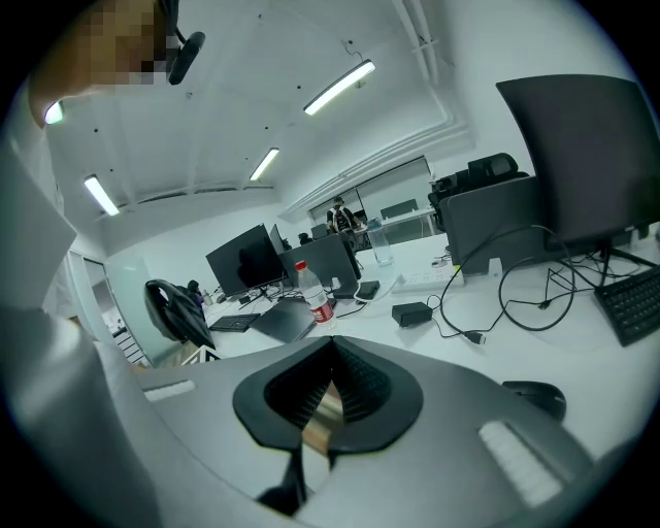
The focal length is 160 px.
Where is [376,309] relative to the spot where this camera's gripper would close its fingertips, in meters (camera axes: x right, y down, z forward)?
(0.149, 0.104, 0.363)

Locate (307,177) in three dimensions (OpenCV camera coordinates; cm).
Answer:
(-69.8, -238.7, 414.3)

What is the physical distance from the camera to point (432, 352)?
25.0 centimetres

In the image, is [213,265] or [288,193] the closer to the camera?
[213,265]

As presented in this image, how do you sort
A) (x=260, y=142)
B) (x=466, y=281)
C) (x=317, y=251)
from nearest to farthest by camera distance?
(x=466, y=281), (x=317, y=251), (x=260, y=142)

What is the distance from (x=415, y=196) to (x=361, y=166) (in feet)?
4.39

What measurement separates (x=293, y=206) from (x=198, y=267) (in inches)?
121.57

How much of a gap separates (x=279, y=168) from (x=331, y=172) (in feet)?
6.01

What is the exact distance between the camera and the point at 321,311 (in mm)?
444

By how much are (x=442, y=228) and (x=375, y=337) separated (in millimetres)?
2595

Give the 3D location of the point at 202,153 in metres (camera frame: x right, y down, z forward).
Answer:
(-2.647, -2.200, 2.235)

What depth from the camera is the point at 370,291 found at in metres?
0.55

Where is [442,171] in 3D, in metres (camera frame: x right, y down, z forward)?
(2.158, -1.732, 2.400)

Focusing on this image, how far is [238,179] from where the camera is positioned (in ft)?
12.89

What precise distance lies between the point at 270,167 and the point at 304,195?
4.855 feet

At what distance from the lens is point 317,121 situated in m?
2.68

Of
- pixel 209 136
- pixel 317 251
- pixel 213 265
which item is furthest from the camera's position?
pixel 209 136

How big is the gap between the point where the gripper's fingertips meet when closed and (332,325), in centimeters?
38.6

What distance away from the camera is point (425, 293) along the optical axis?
435 millimetres

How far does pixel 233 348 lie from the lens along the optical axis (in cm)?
53.4

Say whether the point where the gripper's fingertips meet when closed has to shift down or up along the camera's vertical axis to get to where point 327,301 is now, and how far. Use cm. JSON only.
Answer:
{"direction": "down", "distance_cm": 7.1}

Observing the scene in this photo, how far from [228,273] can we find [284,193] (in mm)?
4705

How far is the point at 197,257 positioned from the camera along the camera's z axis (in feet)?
10.08

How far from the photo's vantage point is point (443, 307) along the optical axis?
13.54 inches

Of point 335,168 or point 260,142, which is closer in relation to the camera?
point 260,142

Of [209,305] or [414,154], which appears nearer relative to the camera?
[209,305]

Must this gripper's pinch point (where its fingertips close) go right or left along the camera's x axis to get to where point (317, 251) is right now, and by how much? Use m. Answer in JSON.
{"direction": "left", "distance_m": 0.065}
